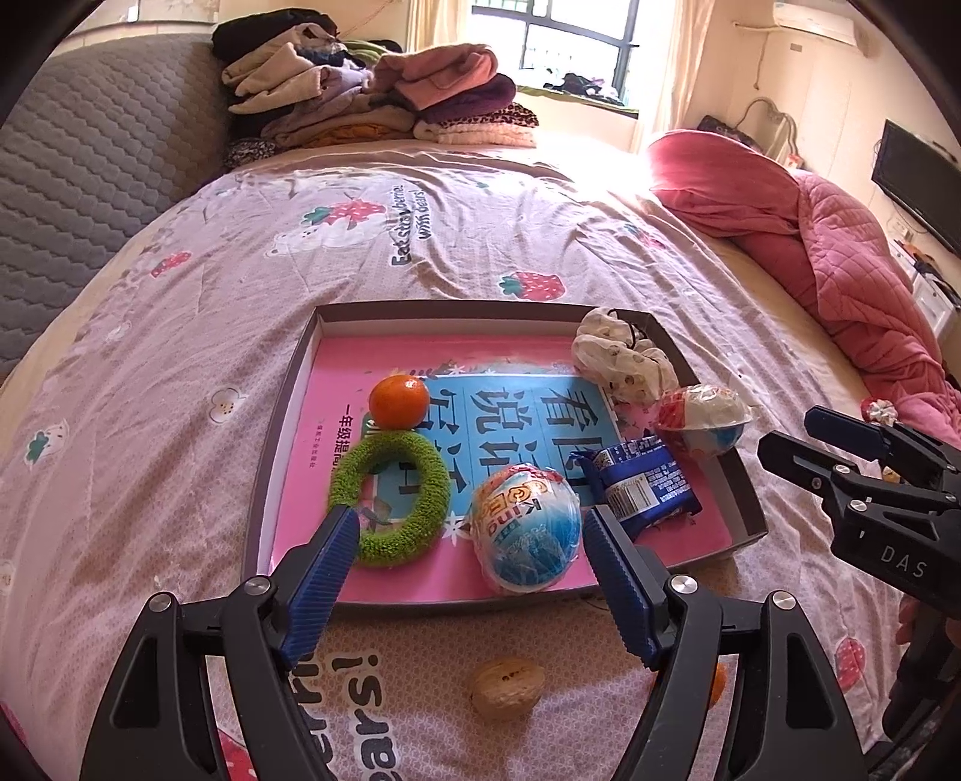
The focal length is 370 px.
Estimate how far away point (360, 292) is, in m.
0.334
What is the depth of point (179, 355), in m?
0.257
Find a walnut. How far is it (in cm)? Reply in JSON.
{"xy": [508, 688], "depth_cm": 12.4}
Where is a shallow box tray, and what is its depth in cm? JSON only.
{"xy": [283, 415], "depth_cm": 21.5}
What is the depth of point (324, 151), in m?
0.759
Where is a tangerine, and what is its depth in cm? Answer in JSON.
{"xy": [398, 401], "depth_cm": 22.1}
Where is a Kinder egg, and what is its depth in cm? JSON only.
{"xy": [526, 529], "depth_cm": 14.4}
